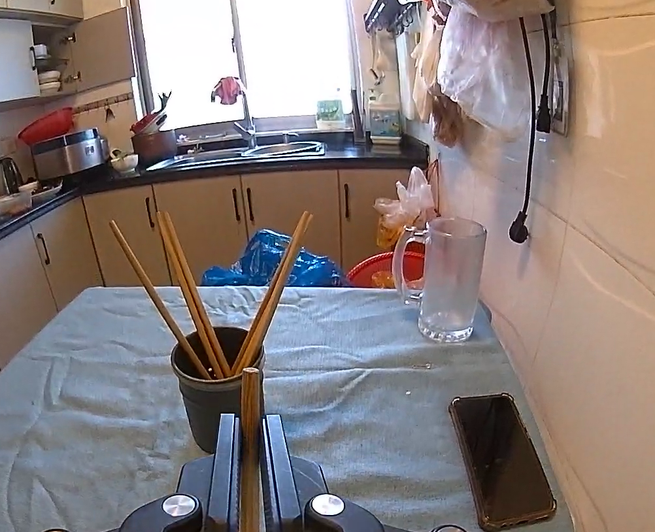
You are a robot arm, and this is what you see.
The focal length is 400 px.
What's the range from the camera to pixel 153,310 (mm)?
598 millimetres.
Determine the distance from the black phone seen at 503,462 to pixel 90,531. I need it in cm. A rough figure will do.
39 centimetres.
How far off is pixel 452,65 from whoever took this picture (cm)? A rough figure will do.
63 centimetres.
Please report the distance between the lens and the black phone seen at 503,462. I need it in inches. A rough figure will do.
13 inches.
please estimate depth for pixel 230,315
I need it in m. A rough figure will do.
0.58 metres.
